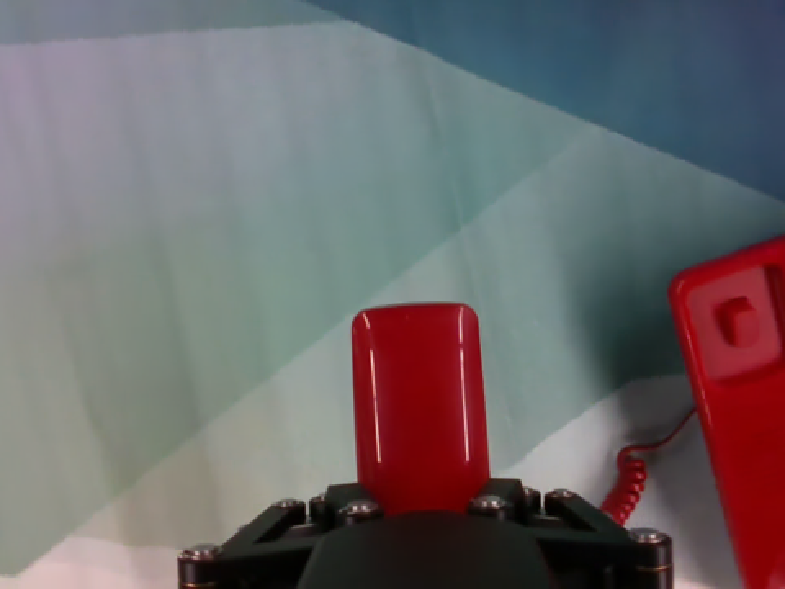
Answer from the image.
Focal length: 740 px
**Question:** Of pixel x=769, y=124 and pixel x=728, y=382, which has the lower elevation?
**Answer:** Pixel x=769, y=124

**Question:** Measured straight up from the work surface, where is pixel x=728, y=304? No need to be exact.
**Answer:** 48 mm

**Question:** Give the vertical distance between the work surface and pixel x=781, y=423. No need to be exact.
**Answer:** 46 mm

